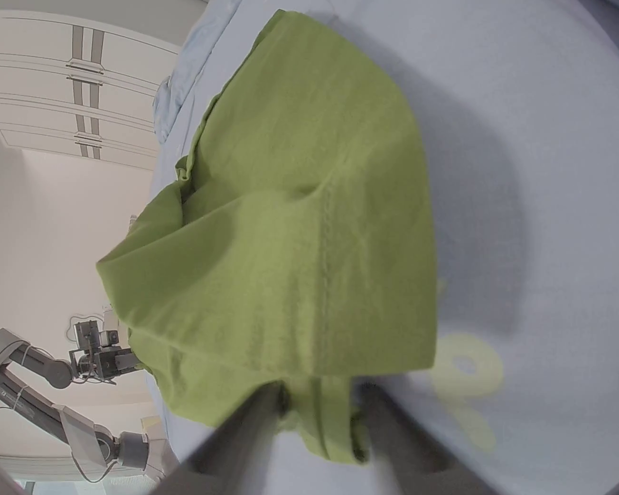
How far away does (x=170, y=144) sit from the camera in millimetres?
711

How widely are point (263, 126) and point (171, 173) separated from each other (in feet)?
1.658

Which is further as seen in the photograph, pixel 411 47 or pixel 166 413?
pixel 166 413

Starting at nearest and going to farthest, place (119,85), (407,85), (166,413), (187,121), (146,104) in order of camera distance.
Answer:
1. (407,85)
2. (166,413)
3. (187,121)
4. (119,85)
5. (146,104)

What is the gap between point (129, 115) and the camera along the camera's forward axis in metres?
1.368

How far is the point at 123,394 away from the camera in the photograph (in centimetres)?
222.3

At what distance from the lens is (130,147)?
172.4 centimetres

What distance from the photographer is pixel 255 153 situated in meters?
0.136

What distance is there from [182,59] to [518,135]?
965mm

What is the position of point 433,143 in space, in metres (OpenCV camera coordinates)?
(0.038, -0.033, 0.068)

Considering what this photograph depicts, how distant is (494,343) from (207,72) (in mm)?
633

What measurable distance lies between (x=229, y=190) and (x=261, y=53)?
0.093 metres

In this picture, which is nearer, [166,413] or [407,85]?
[407,85]

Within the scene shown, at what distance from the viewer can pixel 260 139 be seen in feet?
0.438

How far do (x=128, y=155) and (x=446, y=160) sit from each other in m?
2.529

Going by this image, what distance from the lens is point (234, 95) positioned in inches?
6.09

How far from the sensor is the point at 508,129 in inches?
2.07

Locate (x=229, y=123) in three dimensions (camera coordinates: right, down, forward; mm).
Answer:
(-57, -89, 162)

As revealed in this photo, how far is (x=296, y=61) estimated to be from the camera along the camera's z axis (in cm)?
11.0

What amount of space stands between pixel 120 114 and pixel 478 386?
6.872ft

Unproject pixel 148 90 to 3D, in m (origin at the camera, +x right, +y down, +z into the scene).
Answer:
(-0.976, -0.966, 1.201)

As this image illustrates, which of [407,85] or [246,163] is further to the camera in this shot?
[246,163]

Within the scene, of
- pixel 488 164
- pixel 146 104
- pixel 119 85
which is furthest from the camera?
pixel 146 104
